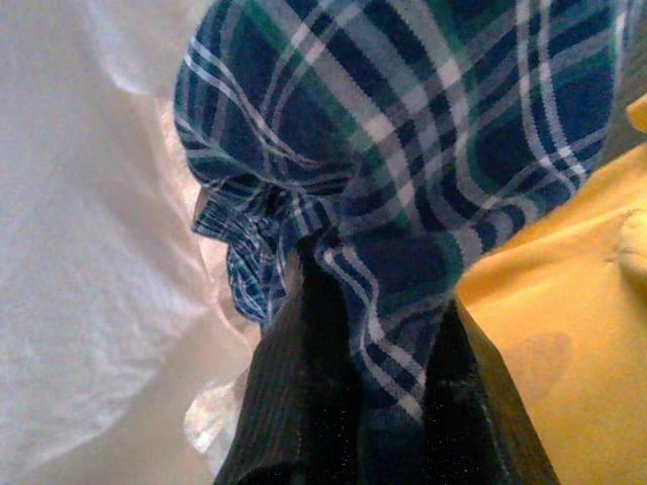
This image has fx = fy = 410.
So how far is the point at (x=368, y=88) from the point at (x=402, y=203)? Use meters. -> Straight line: 0.018 m.
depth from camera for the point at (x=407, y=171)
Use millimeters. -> Roughly 62 mm from the viewpoint.
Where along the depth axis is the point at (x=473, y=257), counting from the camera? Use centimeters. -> Its depth is about 6.2 cm.
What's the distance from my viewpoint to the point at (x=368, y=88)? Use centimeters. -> About 5.8 cm.
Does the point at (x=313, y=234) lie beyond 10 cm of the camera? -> No.
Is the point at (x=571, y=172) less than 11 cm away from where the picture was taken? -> Yes.
